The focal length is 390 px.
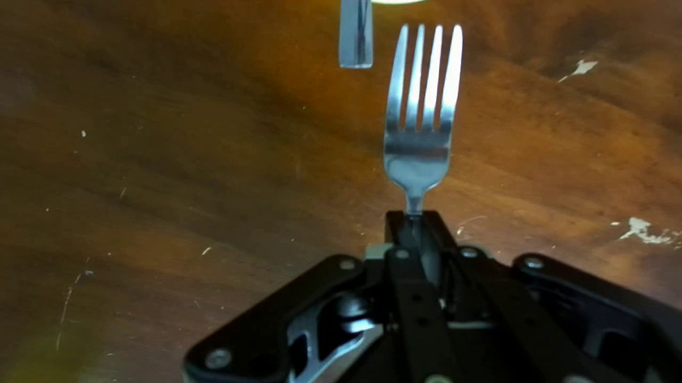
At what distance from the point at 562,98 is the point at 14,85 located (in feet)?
1.056

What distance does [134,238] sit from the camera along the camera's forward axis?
0.819 feet

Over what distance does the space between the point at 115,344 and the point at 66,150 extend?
0.135 metres

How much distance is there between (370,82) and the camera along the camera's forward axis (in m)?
0.233

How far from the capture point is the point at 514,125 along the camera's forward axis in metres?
0.247

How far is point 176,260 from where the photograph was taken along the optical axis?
0.840 feet

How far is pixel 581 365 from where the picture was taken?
0.073 m

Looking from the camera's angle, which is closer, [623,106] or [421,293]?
[421,293]

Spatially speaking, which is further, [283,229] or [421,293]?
[283,229]

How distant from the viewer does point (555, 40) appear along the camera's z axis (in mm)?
233

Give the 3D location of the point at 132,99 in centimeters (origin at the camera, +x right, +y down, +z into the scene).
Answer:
(-12.2, -5.5, 22.6)

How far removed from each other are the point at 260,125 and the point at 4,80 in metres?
0.142

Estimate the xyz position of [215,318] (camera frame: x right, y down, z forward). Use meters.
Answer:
(-0.089, 0.086, 0.270)

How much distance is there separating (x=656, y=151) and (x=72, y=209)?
0.377 meters

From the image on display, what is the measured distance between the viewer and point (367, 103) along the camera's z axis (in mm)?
236

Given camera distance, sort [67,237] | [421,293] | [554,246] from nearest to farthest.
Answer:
[421,293] < [67,237] < [554,246]

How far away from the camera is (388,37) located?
0.226m
